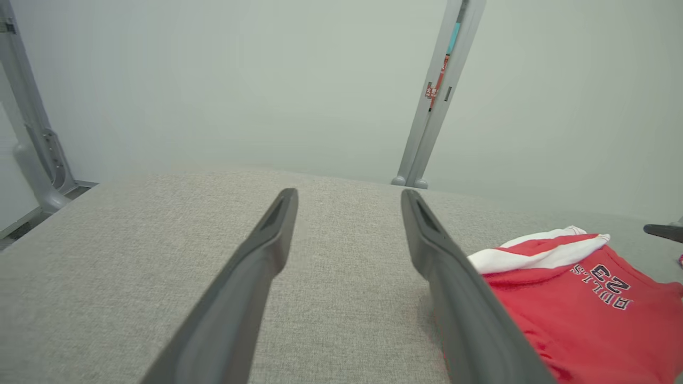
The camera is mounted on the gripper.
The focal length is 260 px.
Do you think the grey frame post at pixel (427, 107) or the garment at pixel (587, 320) is closer to the camera? Tell me briefly. -> The garment is closer to the camera.
Please tell me the depth of pixel (447, 161) as seen from the camera. [centimetres] Tell me briefly. -> Approximately 72.9 centimeters.
Along the viewing direction, how far away is pixel (592, 15)? [centimetres] Tell me briefly. -> That's 54.5 centimeters.
